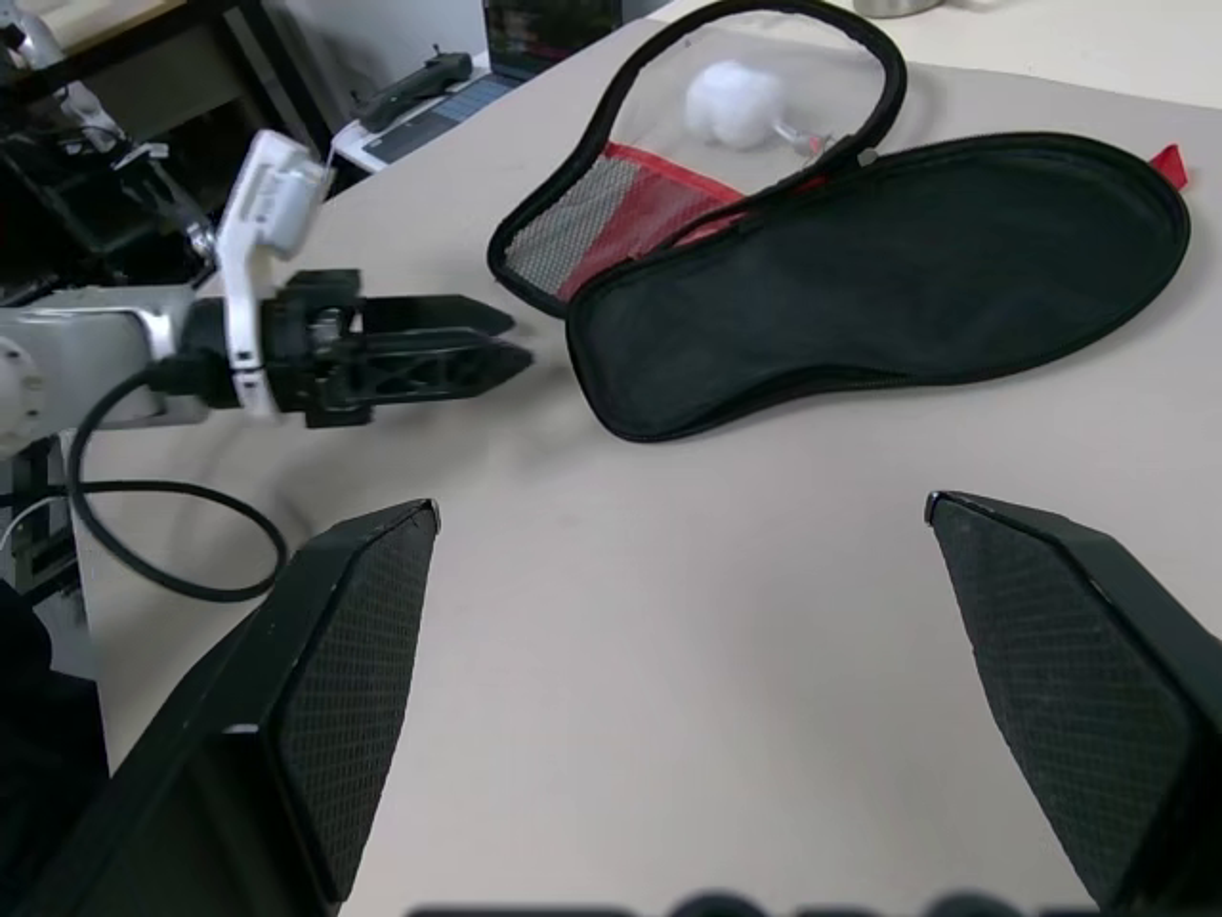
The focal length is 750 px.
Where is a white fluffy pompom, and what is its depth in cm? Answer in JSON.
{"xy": [736, 104], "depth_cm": 46.0}
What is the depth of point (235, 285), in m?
0.32
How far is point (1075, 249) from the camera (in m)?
0.32
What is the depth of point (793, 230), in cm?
38.7
